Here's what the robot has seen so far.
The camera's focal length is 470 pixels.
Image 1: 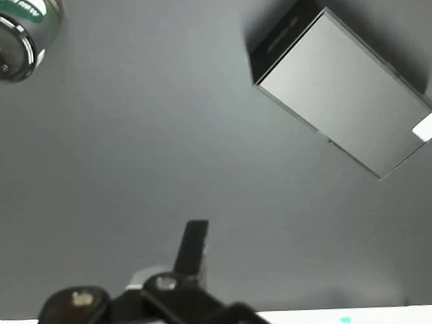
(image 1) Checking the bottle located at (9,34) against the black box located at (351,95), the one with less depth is the bottle.
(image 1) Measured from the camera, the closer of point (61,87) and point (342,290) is point (61,87).
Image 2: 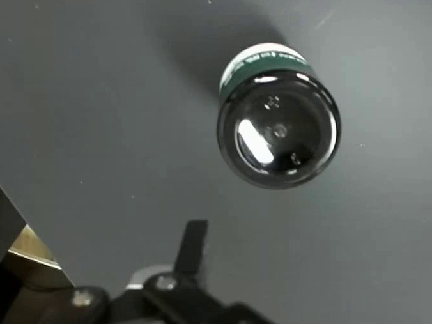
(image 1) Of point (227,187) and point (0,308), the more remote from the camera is point (0,308).
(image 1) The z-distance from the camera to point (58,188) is 64.8 centimetres.
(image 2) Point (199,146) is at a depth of 36.7 centimetres.
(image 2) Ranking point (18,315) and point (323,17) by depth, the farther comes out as point (18,315).
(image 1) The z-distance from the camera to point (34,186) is 64.6 centimetres.
